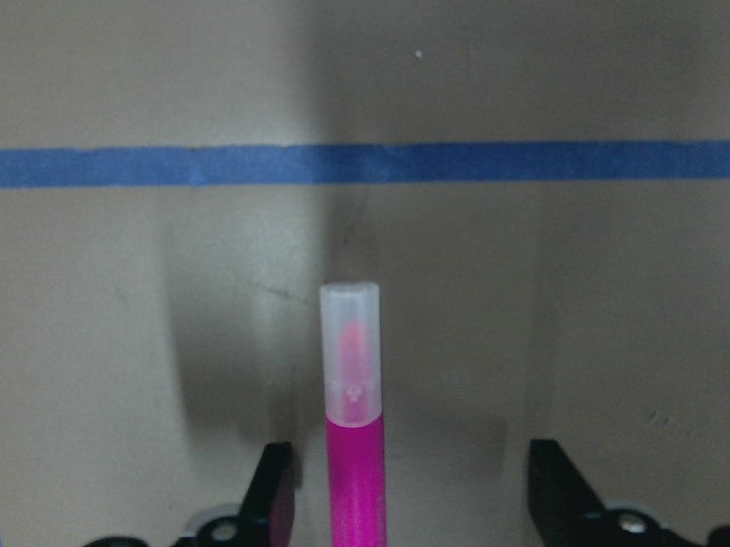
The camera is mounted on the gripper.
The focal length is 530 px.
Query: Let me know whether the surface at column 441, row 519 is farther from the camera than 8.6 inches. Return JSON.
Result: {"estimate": false}
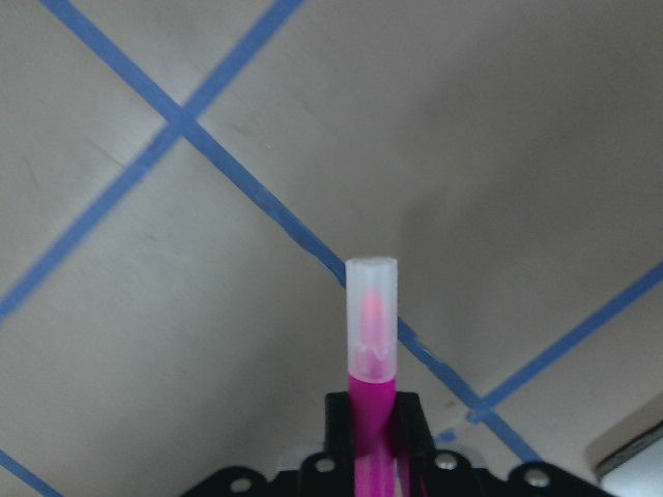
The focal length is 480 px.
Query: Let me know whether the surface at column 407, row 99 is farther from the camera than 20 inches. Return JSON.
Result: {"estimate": false}
